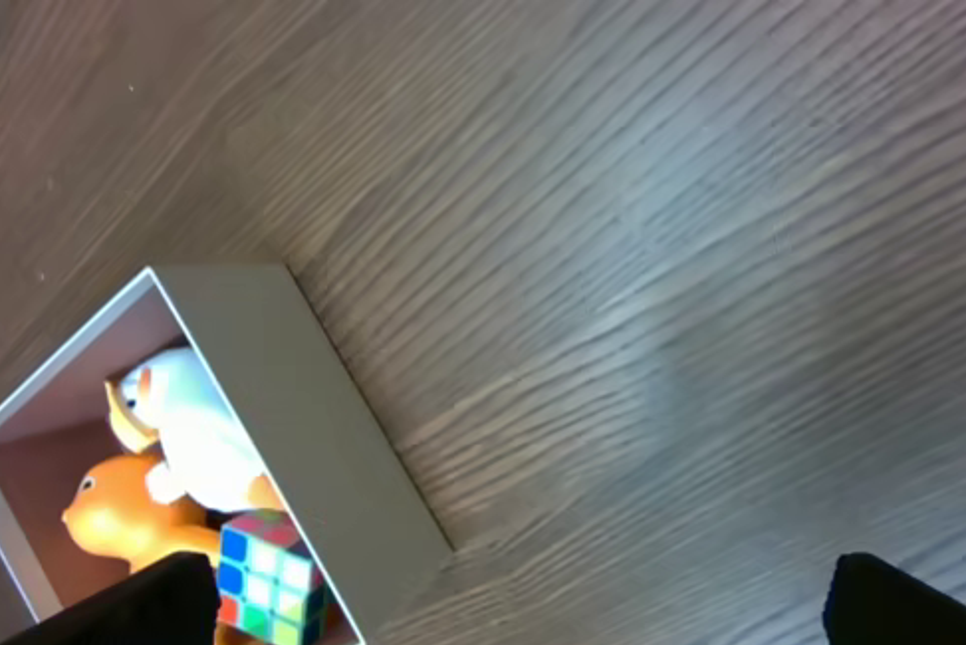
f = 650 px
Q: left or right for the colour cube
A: left
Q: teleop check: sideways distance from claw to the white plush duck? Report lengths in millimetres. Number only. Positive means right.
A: -171
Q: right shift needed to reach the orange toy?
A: nope
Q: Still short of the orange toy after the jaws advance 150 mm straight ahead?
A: yep
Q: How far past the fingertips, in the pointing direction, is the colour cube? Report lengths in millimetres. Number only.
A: 173
